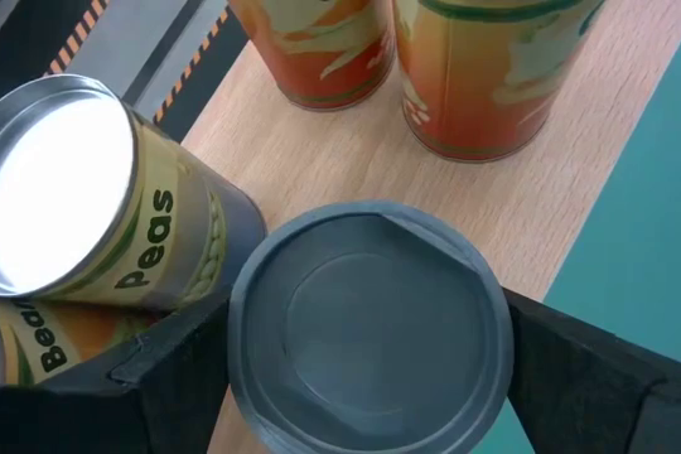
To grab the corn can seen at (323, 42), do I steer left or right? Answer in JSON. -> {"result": "left"}
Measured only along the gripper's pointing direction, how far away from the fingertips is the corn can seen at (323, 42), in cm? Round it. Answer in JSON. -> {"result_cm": 8}
